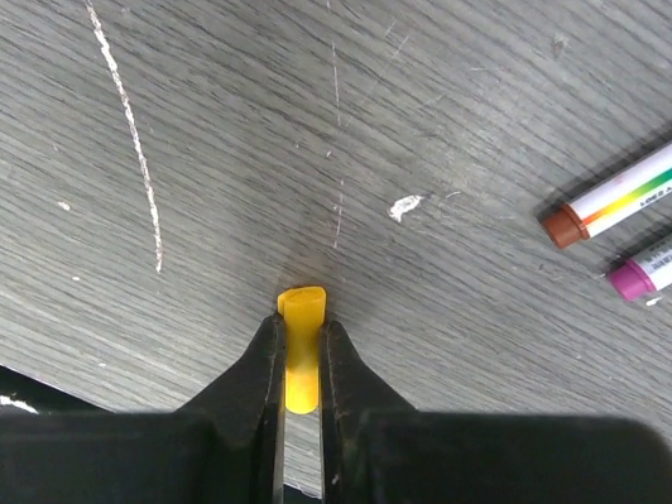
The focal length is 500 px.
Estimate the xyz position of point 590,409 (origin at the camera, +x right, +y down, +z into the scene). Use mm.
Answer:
(85, 53, 167)

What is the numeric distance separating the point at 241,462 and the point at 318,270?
97 mm

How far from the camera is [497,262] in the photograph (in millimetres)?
141

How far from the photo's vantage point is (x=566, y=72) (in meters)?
0.12

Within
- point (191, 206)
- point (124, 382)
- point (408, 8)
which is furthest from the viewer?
point (124, 382)

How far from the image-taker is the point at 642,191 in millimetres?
121

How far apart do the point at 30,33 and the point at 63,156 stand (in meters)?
0.03

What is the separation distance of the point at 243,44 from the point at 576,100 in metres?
0.08

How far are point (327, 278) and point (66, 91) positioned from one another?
0.08 m

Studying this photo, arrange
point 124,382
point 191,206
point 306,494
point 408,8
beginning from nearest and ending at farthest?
point 408,8, point 191,206, point 124,382, point 306,494

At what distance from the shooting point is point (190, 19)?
4.45 inches

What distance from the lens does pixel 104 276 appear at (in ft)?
0.47

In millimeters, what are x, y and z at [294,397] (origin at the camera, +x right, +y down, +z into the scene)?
(-13, 44, 149)

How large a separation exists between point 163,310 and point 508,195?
10.4 cm

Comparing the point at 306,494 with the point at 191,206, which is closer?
the point at 191,206

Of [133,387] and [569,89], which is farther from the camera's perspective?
[133,387]

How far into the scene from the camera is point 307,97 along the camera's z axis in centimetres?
12.1

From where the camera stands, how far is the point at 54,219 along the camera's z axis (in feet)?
0.44

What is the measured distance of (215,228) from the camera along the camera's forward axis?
0.447 feet

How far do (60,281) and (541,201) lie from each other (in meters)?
0.14

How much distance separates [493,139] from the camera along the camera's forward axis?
0.413 ft

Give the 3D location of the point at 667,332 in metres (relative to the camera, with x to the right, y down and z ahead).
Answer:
(0.100, 0.025, 0.153)

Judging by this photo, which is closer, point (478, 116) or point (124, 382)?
point (478, 116)
